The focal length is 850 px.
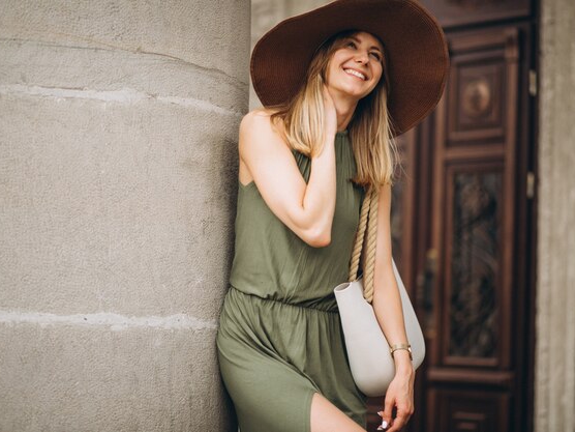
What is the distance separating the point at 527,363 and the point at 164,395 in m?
3.17

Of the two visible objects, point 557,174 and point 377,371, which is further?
point 557,174

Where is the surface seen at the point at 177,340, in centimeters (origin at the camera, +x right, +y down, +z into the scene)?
(-30, 34, 230)

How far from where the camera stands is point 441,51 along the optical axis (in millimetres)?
2551

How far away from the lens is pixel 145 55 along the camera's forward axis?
2282mm

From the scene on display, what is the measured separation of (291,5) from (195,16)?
3.27 m

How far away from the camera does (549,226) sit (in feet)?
15.3

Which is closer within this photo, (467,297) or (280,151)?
(280,151)

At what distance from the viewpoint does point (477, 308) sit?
5101 mm

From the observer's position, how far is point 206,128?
240 centimetres

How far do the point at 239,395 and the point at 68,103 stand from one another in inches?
35.5

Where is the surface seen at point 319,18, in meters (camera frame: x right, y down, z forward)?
(0.09, -0.56, 2.40)

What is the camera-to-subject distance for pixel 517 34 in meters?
4.92

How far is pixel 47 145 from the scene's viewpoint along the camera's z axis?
7.11 feet

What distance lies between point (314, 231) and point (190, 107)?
0.51 meters

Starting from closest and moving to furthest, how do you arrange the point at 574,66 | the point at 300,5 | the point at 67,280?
1. the point at 67,280
2. the point at 574,66
3. the point at 300,5

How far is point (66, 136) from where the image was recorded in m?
2.18

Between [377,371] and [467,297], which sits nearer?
[377,371]

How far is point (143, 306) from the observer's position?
2.23 m

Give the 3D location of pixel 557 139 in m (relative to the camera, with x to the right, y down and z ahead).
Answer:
(1.48, -0.42, 4.66)

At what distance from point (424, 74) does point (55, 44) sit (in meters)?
1.10

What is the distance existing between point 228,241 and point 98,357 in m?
0.52

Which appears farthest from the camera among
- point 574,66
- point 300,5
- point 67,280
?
point 300,5
